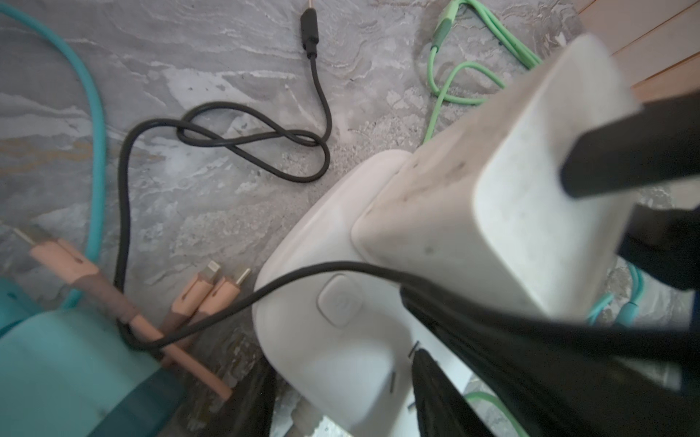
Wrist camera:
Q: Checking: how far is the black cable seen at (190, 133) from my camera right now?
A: 4.3 inches
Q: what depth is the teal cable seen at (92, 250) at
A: 3.5 inches
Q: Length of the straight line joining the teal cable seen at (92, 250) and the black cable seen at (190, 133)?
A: 2.2 inches
